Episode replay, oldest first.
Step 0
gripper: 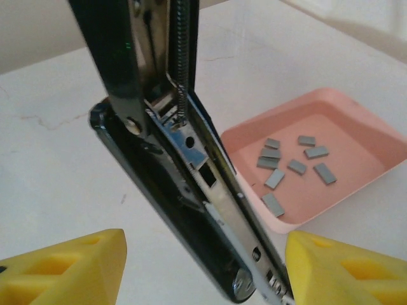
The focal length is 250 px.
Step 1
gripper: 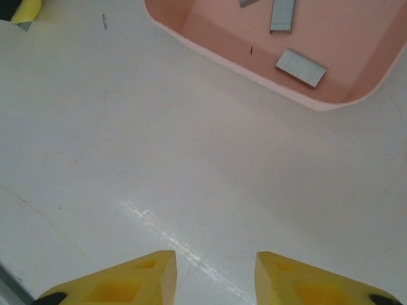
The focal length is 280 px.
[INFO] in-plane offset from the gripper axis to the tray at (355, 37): 8 cm right; 7 cm up
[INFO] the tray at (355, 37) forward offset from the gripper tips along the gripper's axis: 11 cm
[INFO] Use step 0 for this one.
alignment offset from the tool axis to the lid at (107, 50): 2 cm left; 7 cm up
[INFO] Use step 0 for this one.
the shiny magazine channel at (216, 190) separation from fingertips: 2 cm
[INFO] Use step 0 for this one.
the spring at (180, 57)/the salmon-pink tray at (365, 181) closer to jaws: the spring
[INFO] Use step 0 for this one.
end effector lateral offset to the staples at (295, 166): 11 cm right
